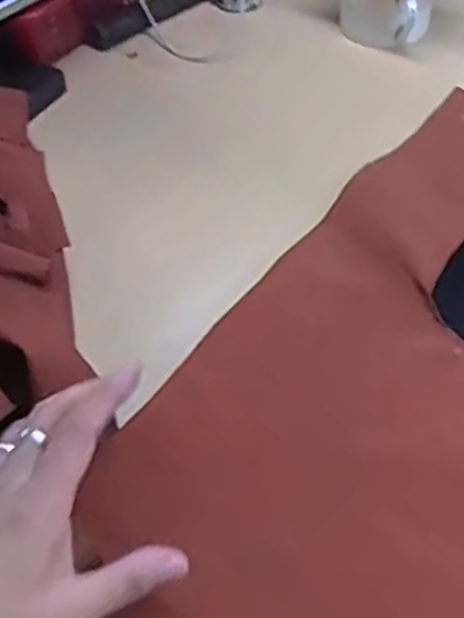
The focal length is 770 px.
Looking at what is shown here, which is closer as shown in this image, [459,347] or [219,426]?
[219,426]

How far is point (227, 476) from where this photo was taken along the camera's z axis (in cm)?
40.7

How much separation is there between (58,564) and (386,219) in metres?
0.30

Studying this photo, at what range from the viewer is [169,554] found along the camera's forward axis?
376 mm

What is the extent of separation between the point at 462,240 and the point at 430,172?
2.68 inches

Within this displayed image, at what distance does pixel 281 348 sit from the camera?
43.9cm

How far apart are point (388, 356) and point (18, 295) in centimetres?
22.8

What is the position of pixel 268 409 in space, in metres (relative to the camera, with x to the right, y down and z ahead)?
(0.021, 0.054, 0.422)

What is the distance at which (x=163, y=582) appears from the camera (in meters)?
0.37

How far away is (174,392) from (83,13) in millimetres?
419

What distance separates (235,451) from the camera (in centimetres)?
41.2

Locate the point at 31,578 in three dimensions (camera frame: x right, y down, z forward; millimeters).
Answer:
(-85, 115, 351)

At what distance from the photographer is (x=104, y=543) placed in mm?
380

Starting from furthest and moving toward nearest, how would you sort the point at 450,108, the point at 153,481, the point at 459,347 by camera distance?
the point at 450,108 > the point at 459,347 > the point at 153,481

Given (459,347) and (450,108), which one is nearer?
(459,347)

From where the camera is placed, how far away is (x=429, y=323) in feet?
1.54

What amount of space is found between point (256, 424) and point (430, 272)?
0.16 meters

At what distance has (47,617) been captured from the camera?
0.35m

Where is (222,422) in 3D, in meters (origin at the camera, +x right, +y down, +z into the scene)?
(-0.004, 0.059, 0.415)

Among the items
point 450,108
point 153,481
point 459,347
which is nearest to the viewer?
point 153,481

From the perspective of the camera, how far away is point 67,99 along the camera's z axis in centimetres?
65.1

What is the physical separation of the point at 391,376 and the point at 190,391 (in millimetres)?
118
